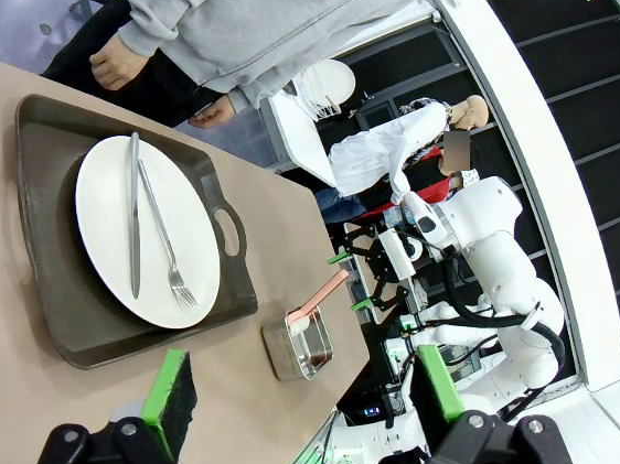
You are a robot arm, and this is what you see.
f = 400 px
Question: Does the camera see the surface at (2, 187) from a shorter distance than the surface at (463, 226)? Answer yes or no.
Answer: yes

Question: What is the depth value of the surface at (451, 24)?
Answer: Approximately 4.11 m.

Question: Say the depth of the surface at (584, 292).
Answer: Depth: 3.58 m.

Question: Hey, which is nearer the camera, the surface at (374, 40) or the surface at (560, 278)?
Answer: Looks like the surface at (560, 278).

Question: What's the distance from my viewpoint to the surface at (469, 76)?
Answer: Its depth is about 4.22 m.

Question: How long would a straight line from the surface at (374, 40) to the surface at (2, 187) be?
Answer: It comes to 4.99 m.

